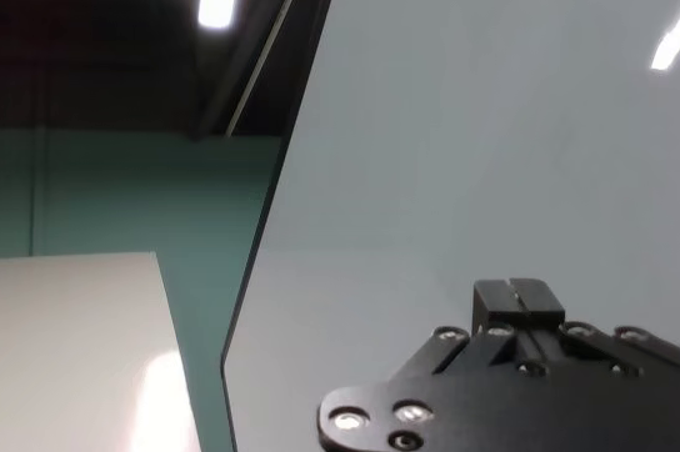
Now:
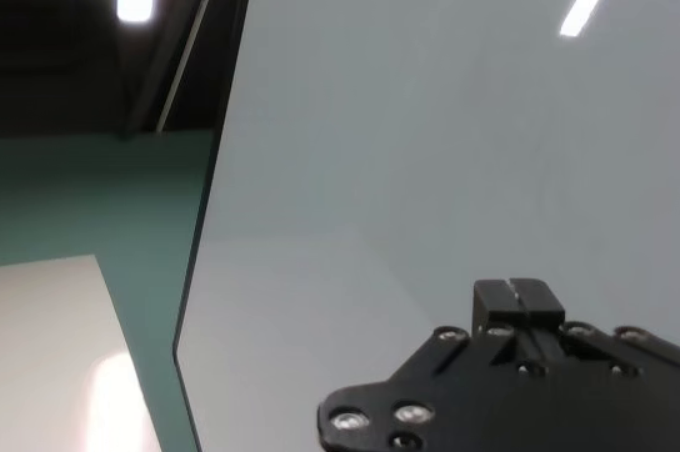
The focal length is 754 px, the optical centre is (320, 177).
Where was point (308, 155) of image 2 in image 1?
[374, 180]
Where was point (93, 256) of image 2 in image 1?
[153, 253]
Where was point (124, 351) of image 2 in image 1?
[174, 351]
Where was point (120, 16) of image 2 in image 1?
[201, 21]
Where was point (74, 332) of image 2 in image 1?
[128, 328]
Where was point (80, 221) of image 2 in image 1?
[144, 218]
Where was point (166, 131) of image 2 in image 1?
[235, 135]
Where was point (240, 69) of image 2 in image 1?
[312, 84]
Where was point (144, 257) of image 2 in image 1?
[202, 260]
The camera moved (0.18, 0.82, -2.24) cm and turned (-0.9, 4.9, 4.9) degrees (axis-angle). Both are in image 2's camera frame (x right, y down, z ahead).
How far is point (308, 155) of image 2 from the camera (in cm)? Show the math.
Same point in image 1: (374, 180)
Lens distortion: small
With the camera's turn undone = (374, 180) rotated by (0.9, -4.9, -4.9) degrees = (309, 166)
Parallax in y = 166 - 155 = 11 px
Pixels from centre = 166 - 177 = -11 px
Depth = (focal length * move down - pixels from centre * move ahead) / parallax = (754 * 0.82 - (-11) * (-2.24)) / 11 = (618.28 - 24.64) / 11 = 593.64 / 11 = 54.0 cm
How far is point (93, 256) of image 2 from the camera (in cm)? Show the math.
Same point in image 1: (153, 253)
Lens distortion: small
With the camera's turn undone = (153, 253) rotated by (0.9, -4.9, -4.9) degrees = (91, 260)
Parallax in y = 260 - 256 = 4 px, too small to triangulate
Depth by eye ~ 185.7 cm
